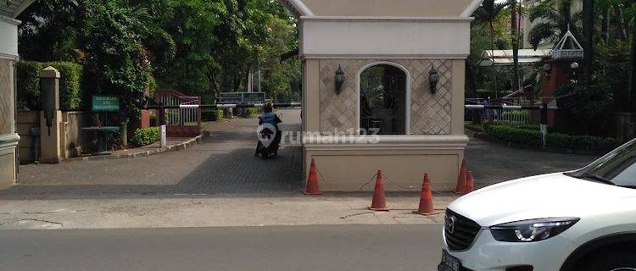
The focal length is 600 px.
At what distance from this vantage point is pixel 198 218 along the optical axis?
952cm

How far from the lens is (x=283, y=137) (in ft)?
66.0

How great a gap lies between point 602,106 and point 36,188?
17.2 metres

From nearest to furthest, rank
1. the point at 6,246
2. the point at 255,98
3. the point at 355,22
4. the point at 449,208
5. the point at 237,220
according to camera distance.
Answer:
1. the point at 449,208
2. the point at 6,246
3. the point at 237,220
4. the point at 355,22
5. the point at 255,98

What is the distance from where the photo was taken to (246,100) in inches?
1247

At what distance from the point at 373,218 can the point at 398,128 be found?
3.46 m

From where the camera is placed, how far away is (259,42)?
1270 inches

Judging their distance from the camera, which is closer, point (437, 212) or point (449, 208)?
point (449, 208)

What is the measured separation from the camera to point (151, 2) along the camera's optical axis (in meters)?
22.0

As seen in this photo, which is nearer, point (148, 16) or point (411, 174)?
point (411, 174)

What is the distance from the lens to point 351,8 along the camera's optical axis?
470 inches

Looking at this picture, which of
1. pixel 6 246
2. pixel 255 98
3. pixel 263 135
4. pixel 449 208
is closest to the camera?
pixel 449 208

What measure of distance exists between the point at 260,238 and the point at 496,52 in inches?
1909

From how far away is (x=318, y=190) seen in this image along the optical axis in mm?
11828

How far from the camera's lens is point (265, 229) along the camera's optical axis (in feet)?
28.7

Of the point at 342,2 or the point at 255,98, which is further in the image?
the point at 255,98

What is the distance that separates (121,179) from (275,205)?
15.1 feet

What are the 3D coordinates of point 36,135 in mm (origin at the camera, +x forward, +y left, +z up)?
(15758, 7410, -11)

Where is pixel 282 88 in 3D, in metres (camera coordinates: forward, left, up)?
(77.38, 4.54, 6.07)

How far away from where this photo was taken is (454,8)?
39.7 feet

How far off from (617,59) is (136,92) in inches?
662

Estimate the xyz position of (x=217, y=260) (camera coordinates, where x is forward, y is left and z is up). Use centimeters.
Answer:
(682, 114, -142)

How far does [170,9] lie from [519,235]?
21214 mm
